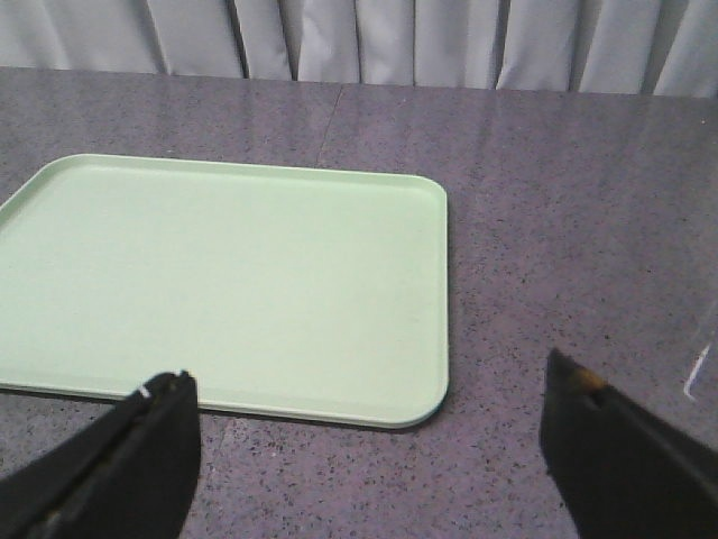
Q1. What's the distance from my viewpoint to pixel (49, 399)? I need it in centimeters. Tell me briefly.
A1. Around 33.9 cm.

Q2. Is pixel (284, 444) farther from the camera than pixel (125, 162)?
A2. no

Q3. Compare pixel (472, 362) with pixel (37, 135): which one is closer to the camera? Answer in a sentence.
A3. Pixel (472, 362) is closer.

Q4. Find the distance between pixel (484, 273) and the camera. I need it in centimeters. Answer in a sentence.
A4. I'd say 42.4 cm.

Q5. Distance of pixel (92, 348) from camera < 16 cm?
A5. no

